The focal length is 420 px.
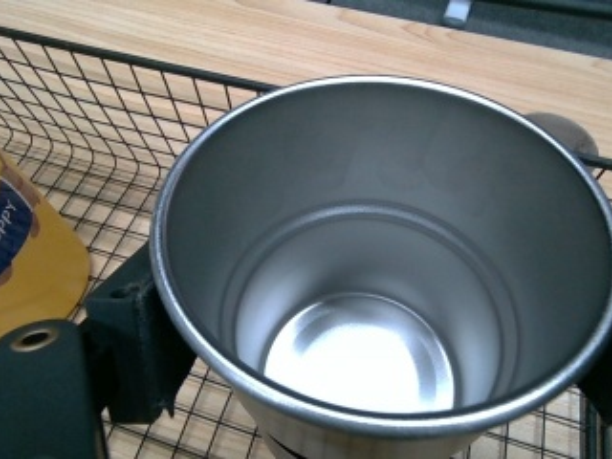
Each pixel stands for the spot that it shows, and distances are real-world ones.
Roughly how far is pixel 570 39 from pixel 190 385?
145.9 centimetres

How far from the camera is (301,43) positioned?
10.71 inches

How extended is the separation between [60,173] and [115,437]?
0.456 feet

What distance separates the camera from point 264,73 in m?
0.26

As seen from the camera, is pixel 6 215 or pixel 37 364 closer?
pixel 37 364

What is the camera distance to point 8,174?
143 millimetres

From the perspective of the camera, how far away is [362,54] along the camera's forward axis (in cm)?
26.3

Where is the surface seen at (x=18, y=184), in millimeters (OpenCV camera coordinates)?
(-98, -15, 148)

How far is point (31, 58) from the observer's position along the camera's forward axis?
0.916 feet

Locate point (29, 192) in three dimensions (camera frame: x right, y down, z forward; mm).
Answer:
(-99, -13, 155)

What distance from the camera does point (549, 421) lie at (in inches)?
5.97

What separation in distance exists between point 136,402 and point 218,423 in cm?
10.2

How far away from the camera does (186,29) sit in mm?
284

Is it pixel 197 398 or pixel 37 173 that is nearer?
pixel 197 398

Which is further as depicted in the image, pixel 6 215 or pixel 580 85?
pixel 580 85

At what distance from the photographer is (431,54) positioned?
0.26 m

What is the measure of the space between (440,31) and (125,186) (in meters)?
0.22
